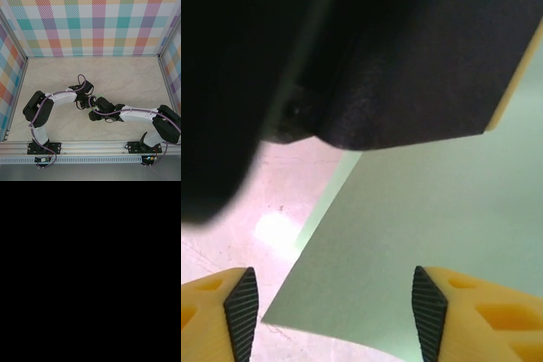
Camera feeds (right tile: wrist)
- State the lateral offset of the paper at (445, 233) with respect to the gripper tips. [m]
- About 0.043 metres to the right.
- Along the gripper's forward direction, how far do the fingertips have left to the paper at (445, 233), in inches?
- That'd be 1.4 inches.
